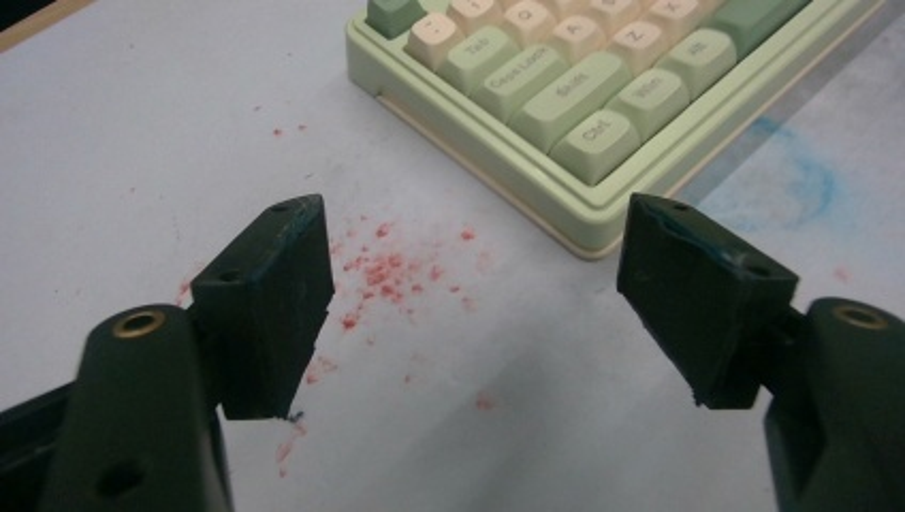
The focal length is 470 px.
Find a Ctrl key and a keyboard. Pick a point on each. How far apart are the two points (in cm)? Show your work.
Ctrl key: at (600, 141), depth: about 13.6 cm
Keyboard: at (583, 99), depth: about 14.5 cm
Offset in the image plane: about 1.6 cm
Depth offset = 14.5 - 13.6 = 0.9 cm
Total distance = sqrt(offset in the image plane^2 + depth offset^2) = sqrt(1.6^2 + 0.9^2) = 1.8 cm
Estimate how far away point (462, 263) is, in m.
0.159
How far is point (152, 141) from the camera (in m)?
0.226
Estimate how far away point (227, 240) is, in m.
0.184
